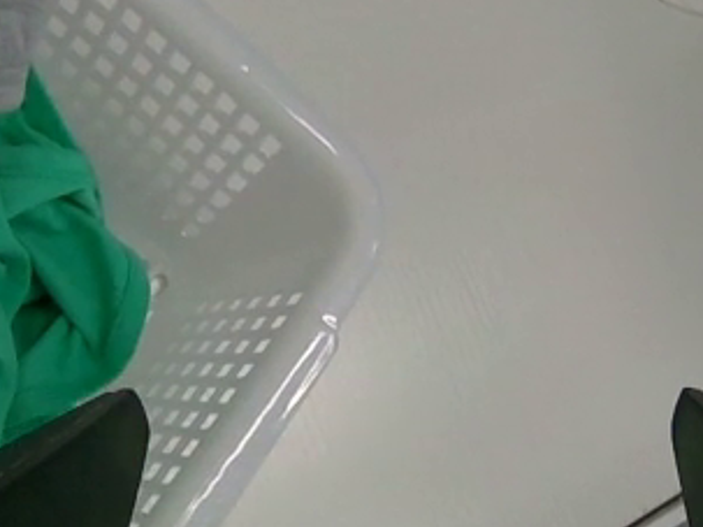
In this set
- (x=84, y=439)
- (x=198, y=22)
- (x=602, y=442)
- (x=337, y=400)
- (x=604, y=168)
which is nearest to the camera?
(x=84, y=439)

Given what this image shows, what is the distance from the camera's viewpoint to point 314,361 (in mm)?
298

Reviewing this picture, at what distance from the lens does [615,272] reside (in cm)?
49.8

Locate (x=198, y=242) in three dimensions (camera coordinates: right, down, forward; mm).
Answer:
(-60, -8, 365)

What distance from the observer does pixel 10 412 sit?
1.014 ft

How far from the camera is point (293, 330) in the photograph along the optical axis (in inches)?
11.83

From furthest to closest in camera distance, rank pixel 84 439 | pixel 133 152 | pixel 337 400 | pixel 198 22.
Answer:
pixel 337 400, pixel 133 152, pixel 198 22, pixel 84 439

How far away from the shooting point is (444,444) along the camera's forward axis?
429 millimetres

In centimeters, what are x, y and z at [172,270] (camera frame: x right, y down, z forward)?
(-7.3, 0.3, 38.1)

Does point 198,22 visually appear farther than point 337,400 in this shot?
No

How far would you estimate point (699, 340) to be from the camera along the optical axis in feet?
1.68

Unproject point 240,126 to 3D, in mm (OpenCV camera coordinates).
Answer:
(-39, -48, 325)

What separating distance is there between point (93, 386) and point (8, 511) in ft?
0.77

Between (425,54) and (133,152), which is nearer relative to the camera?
(133,152)

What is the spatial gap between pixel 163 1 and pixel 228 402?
0.13 metres

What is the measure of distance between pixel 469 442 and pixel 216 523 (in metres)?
0.19

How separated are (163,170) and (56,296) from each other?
0.06 m

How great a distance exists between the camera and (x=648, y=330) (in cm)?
49.8

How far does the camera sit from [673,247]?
0.52 meters

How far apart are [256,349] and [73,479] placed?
7.20 inches

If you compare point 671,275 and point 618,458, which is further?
point 671,275

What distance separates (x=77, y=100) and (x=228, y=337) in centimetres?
10.8

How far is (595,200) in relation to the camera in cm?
50.5
